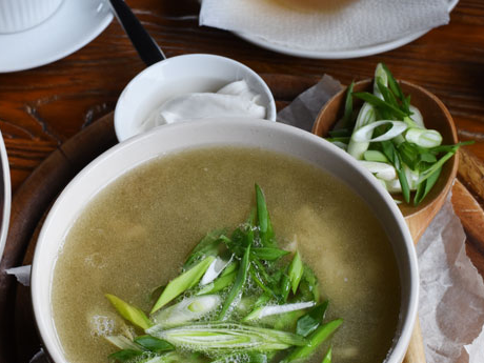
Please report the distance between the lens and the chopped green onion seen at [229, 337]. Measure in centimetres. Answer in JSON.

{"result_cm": 47.6}

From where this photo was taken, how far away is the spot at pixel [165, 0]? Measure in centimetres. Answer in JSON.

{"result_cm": 69.4}

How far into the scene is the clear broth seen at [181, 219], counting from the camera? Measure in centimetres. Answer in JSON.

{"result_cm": 51.0}

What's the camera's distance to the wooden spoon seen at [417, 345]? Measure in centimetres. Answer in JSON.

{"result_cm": 50.9}

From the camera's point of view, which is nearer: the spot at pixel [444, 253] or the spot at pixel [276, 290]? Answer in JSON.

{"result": "spot at pixel [276, 290]"}

